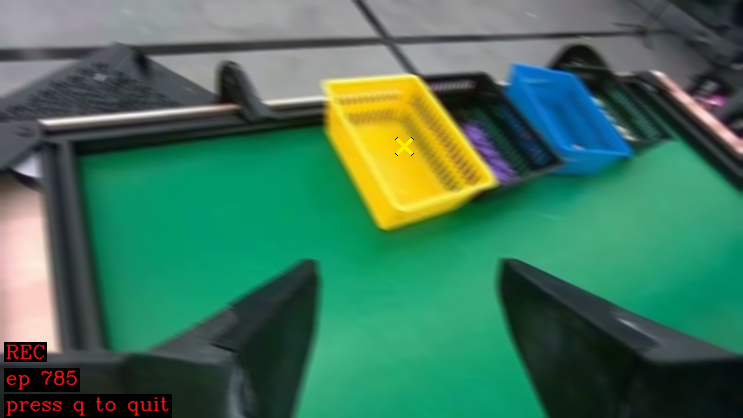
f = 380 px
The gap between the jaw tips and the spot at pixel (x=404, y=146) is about 30.1 centimetres.
